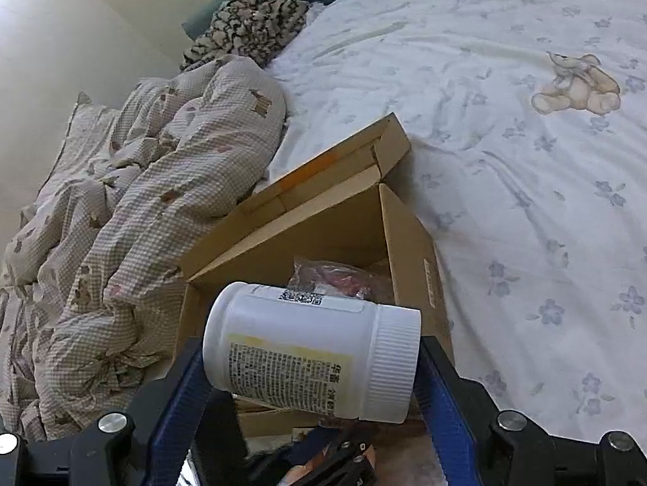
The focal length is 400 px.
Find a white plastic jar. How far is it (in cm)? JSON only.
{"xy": [314, 350], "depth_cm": 10.4}
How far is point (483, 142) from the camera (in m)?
0.404
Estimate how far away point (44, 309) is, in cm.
67.6
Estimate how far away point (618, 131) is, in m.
0.280
